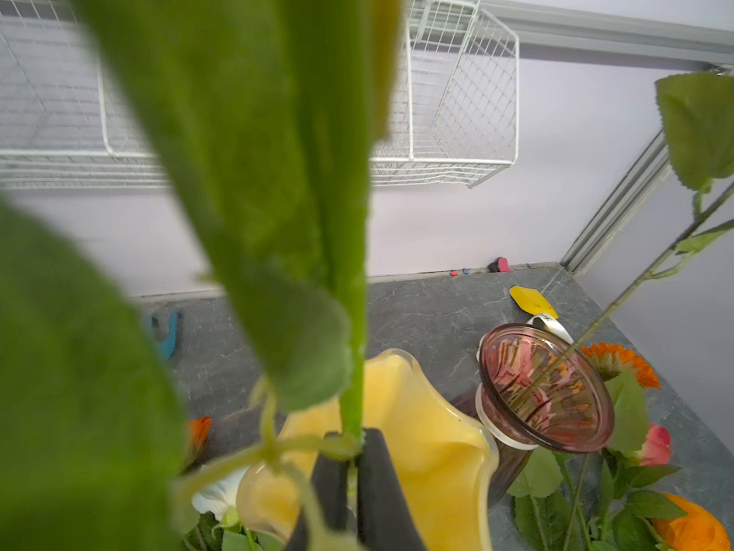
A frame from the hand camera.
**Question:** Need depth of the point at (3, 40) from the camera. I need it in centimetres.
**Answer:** 26.8

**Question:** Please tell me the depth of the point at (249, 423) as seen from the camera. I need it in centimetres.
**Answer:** 38.6

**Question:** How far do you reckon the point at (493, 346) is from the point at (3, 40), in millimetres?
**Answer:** 525

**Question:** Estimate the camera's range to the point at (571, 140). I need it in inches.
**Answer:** 20.8

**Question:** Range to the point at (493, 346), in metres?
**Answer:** 0.268

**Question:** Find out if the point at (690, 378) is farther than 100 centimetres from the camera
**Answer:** No

